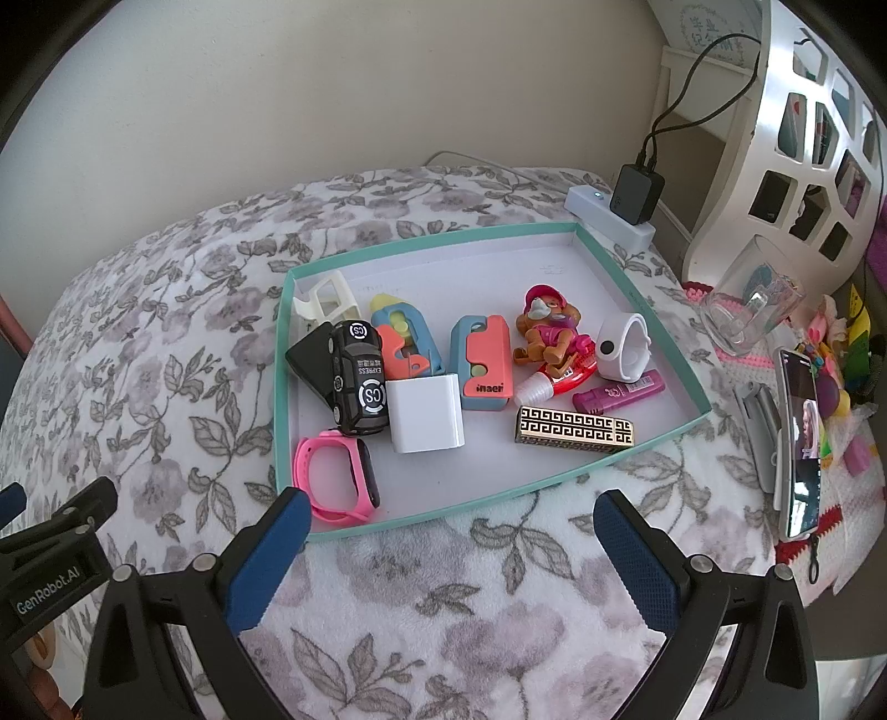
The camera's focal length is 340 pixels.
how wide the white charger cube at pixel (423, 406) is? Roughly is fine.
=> 0.04m
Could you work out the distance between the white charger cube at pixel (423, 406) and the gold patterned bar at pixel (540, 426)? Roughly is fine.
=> 0.07m
